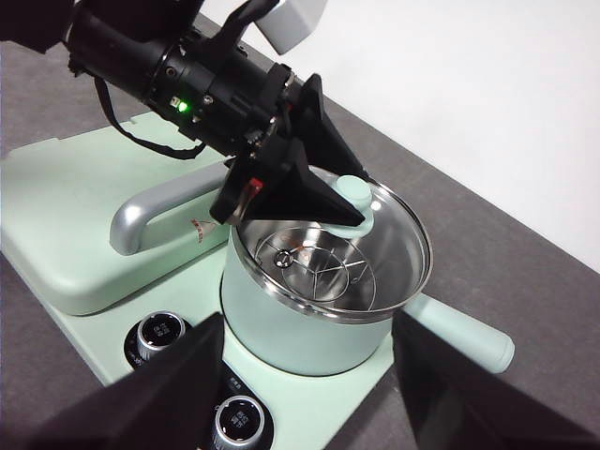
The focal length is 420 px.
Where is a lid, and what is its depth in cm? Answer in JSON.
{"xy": [352, 280], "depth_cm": 37.0}
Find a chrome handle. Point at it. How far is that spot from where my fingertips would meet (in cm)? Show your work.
Where the fingertips would meet: pixel (310, 324), depth: about 12.3 cm
Chrome handle: pixel (159, 199), depth: about 32.3 cm
Ahead = object depth - fingertip depth = 32.3 - 12.3 = 20.0 cm
Right of the fingertips: about -11.3 cm
Down from the fingertips: about -4.8 cm
Total distance = sqrt(ahead^2 + right^2 + down^2) = sqrt(20.0^2 + (-11.3)^2 + (-4.8)^2) = 23.5 cm
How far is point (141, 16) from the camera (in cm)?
22.1
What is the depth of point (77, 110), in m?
0.58
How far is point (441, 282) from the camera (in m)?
0.52
